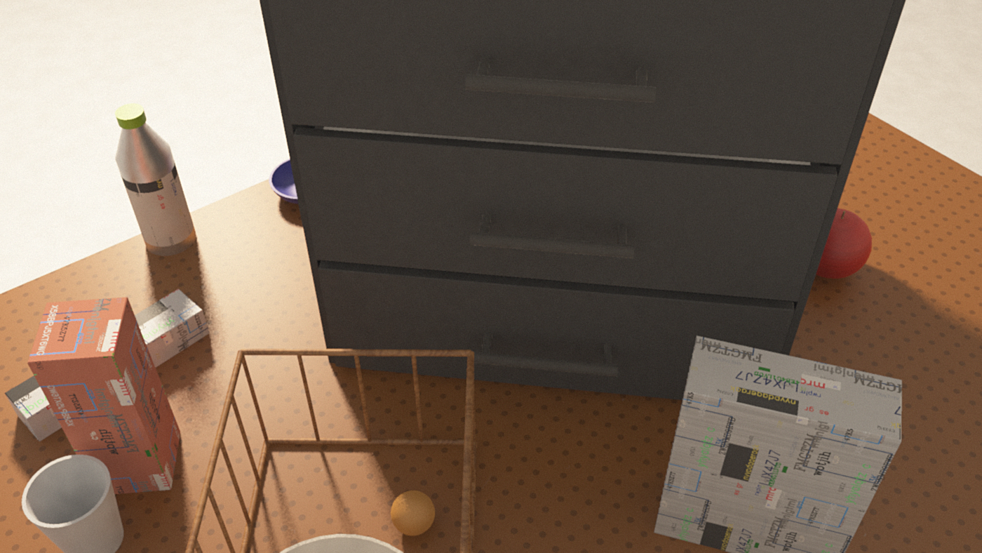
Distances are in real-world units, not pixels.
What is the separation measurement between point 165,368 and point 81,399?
0.21 meters

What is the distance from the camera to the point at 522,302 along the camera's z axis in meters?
0.90

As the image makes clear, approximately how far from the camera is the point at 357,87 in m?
0.75

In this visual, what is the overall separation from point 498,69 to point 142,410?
1.408ft

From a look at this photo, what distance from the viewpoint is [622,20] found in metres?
0.68

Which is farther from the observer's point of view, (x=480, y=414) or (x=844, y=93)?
(x=480, y=414)

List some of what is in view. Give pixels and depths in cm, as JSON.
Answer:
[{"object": "cup", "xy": [72, 500], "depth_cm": 86.6}]

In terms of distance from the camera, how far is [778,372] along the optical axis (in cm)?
74.3

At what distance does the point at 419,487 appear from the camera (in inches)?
35.93

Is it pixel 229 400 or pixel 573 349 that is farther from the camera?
pixel 573 349

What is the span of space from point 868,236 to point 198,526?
762 millimetres

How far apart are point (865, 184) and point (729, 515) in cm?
58.5

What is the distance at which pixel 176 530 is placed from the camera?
0.88m

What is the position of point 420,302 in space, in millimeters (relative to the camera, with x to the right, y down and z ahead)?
(-68, 25, 919)

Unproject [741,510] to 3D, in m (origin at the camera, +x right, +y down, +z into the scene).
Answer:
(0.213, 0.198, 0.813)

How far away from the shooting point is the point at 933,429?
95.7cm

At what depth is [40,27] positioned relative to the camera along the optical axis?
3.18m

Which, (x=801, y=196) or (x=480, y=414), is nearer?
(x=801, y=196)
